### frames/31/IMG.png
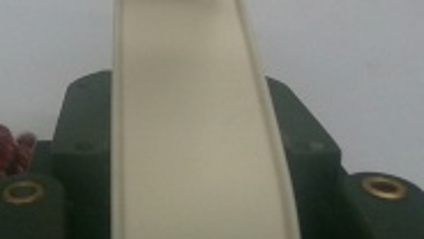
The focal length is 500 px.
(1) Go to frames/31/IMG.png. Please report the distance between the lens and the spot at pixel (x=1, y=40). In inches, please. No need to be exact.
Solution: 10 inches.
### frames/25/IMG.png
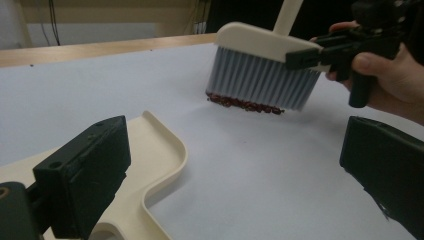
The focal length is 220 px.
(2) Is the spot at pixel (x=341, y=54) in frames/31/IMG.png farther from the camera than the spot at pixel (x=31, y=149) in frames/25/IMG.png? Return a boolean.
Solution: True
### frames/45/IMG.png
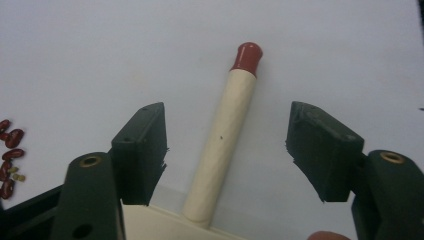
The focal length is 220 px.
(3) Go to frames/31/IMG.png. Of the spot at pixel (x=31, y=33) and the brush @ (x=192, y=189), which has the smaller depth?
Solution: The brush @ (x=192, y=189).
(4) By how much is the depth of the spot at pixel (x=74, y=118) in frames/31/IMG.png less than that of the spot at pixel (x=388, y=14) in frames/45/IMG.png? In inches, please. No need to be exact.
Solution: 5 inches.
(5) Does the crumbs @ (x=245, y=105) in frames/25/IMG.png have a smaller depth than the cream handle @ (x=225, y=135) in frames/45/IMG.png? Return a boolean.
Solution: False
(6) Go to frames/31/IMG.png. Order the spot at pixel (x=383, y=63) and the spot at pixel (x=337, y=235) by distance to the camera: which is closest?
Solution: The spot at pixel (x=337, y=235).
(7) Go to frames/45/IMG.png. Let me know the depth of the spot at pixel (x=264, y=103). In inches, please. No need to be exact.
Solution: 7 inches.
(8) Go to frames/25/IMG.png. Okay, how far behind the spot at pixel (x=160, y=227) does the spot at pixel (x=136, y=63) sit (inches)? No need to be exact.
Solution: 9 inches.
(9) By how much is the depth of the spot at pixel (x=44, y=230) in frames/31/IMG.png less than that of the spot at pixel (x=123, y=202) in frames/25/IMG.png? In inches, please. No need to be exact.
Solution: 5 inches.
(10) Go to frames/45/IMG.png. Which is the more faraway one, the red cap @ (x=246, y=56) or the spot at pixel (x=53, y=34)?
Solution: The spot at pixel (x=53, y=34).
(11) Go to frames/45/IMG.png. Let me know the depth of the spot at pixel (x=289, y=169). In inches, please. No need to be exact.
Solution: 7 inches.
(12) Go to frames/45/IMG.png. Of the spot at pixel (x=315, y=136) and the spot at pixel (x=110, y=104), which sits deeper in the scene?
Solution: The spot at pixel (x=110, y=104).
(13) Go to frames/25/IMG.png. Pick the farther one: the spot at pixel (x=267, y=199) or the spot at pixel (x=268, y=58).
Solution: The spot at pixel (x=268, y=58).
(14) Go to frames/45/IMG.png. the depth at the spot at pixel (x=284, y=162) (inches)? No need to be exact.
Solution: 7 inches.
